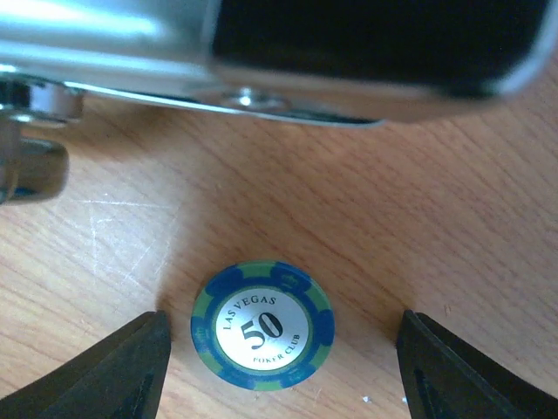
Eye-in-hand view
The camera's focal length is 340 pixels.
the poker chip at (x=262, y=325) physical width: 40 millimetres
